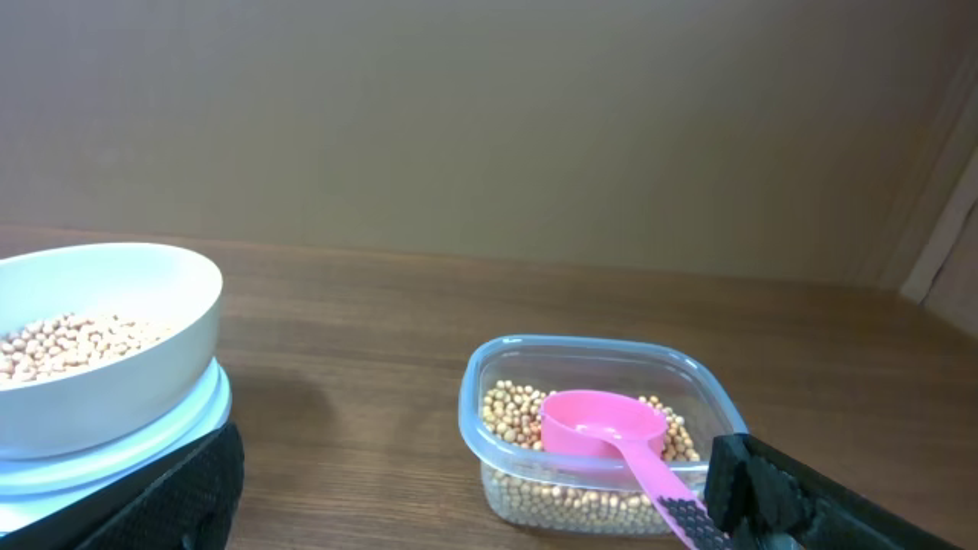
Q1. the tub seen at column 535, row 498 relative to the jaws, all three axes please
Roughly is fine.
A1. Right: 3 centimetres, down: 15 centimetres, forward: 12 centimetres.

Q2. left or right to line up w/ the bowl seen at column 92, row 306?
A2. Left.

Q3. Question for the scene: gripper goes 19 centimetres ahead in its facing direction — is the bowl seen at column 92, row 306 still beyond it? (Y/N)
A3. Y.

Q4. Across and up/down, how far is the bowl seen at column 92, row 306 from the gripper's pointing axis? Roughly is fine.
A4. Left: 28 centimetres, down: 10 centimetres.

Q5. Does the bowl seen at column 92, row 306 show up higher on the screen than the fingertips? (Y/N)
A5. Y.

